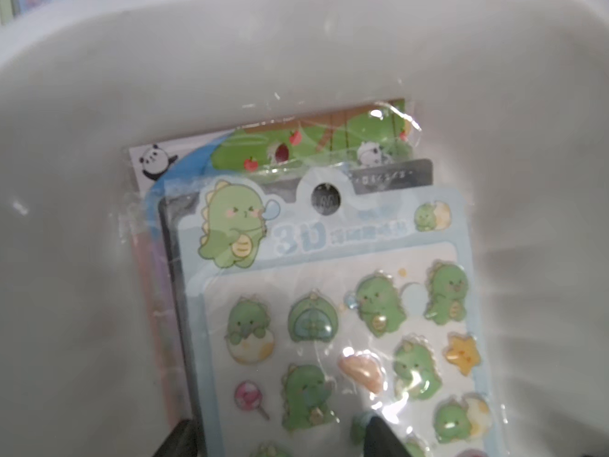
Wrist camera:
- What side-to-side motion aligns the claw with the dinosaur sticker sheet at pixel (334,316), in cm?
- 1.5cm right
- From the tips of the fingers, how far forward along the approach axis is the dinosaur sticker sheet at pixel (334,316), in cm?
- 0.8cm
